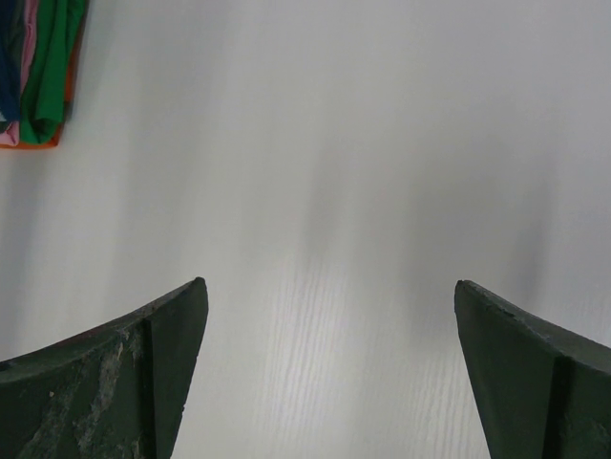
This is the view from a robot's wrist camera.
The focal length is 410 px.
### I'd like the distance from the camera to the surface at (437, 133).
Roughly 26.1 cm.

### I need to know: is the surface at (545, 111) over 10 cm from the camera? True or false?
True.

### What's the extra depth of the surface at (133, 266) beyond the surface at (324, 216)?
I'd say 10.2 cm.

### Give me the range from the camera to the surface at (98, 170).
Estimated at 44.6 cm.

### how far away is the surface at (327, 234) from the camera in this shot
About 29.4 cm from the camera.

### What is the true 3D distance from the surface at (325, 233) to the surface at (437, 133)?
I'd say 10.2 cm.

